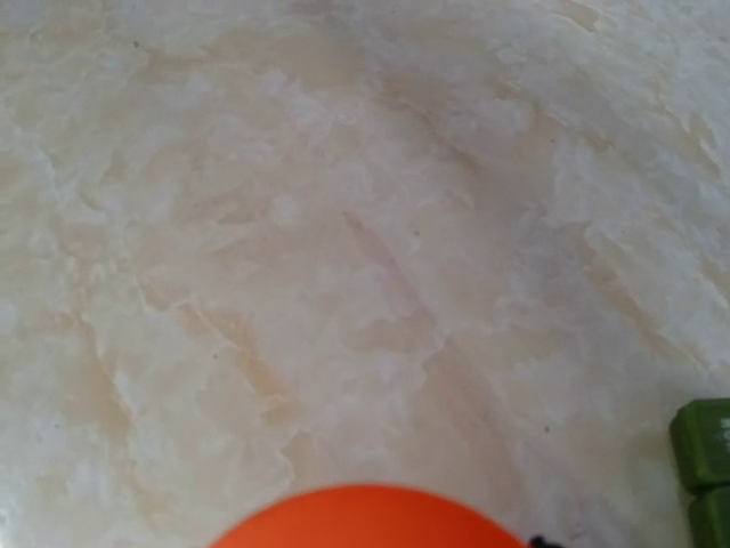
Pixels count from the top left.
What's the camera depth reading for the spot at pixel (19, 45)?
28 cm.

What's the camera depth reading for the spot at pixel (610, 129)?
28 cm.

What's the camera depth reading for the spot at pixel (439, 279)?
22 cm.

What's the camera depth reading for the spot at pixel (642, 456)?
19 cm.

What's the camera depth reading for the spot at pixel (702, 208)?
25 cm.

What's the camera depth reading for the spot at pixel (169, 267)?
21 cm.

